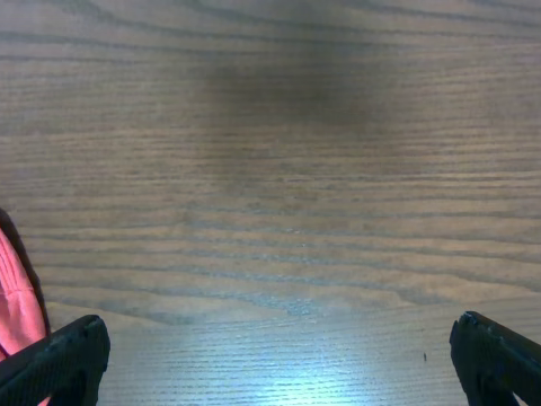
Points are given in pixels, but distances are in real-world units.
The vector from the point at <19, 149> to the point at <124, 185> has a length of 82 mm.
The point at <530, 329> is at a depth of 251 mm.
Relative to the camera, the point at <124, 185> sits at a depth of 266 mm.
The point at <109, 32> and the point at <386, 256> are 262 mm apart.
The point at <351, 144> appears at a camera distance of 265 mm.
The point at <386, 256> has a depth from the camera of 257 mm.
Measured from the camera, the point at <109, 32> is 276 mm away.
